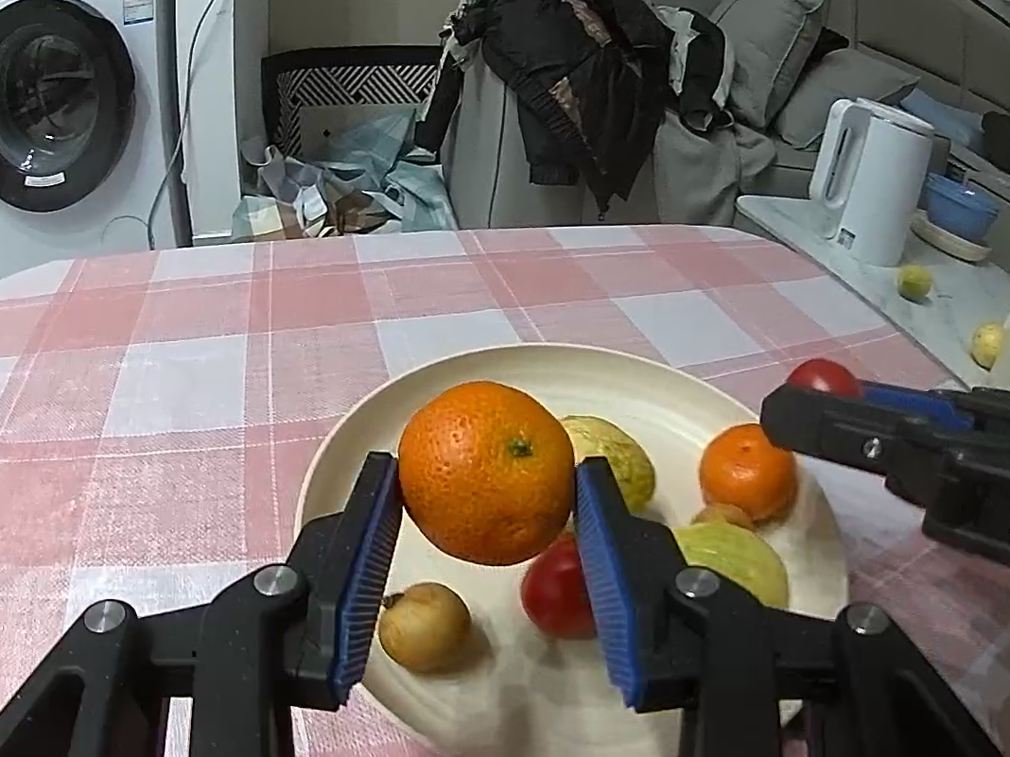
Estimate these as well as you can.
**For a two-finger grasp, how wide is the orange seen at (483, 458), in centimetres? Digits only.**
3.6

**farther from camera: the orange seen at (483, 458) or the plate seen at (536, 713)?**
plate

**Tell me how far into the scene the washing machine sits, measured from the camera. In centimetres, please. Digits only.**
87.4

